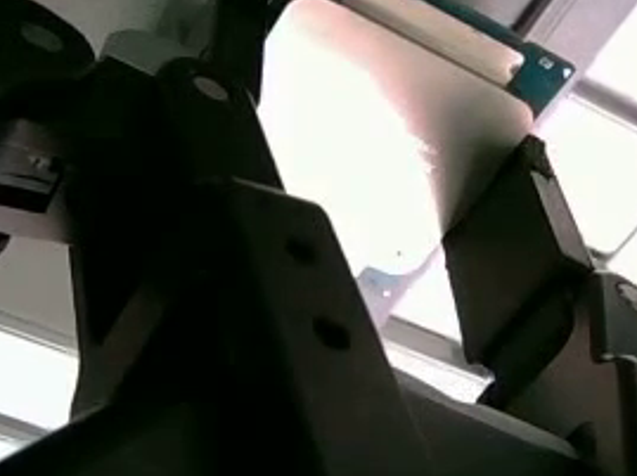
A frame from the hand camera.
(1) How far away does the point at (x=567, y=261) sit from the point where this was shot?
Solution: 0.131m
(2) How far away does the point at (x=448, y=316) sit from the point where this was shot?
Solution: 0.235m
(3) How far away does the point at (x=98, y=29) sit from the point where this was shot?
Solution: 0.175m
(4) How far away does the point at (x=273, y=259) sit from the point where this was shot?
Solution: 0.088m
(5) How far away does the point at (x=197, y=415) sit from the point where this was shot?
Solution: 0.079m
